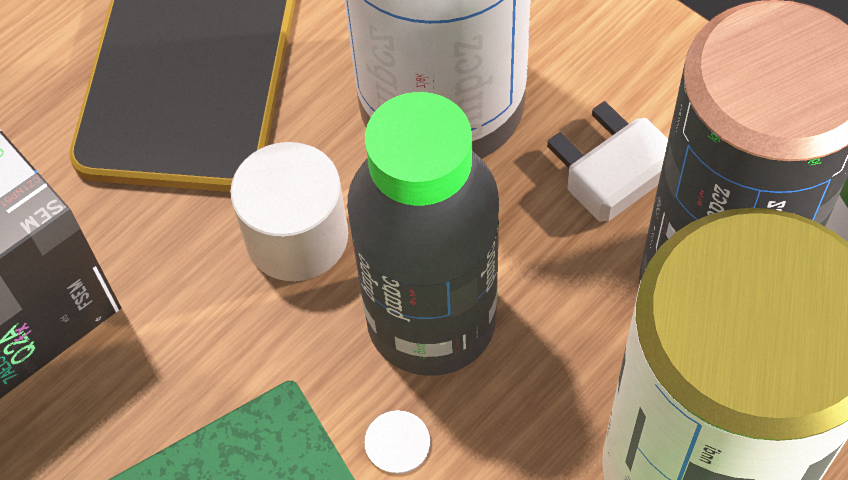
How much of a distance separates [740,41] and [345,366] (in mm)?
183

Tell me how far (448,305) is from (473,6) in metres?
0.095

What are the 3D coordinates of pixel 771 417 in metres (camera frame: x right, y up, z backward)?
(0.085, -0.044, -0.341)

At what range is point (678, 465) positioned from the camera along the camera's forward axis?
37.9 centimetres

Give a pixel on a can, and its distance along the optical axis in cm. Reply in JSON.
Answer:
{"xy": [757, 119], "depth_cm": 36.9}

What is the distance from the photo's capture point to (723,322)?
354 millimetres

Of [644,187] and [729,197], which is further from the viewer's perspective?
[644,187]

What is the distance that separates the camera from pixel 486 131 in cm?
50.9

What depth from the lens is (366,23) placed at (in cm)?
46.1

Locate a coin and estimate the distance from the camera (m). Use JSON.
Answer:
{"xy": [397, 442], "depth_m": 0.469}

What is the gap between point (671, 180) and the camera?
1.360ft

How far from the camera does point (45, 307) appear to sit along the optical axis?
46.4 cm

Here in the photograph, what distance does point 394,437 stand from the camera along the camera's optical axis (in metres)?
0.469

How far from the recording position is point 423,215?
0.399 metres

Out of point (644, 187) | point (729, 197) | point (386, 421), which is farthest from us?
point (644, 187)

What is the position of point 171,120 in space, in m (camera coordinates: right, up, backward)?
(-0.096, 0.045, -0.527)

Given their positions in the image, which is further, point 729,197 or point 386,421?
point 386,421

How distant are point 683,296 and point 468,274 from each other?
0.279ft

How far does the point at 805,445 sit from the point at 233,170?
0.248 m
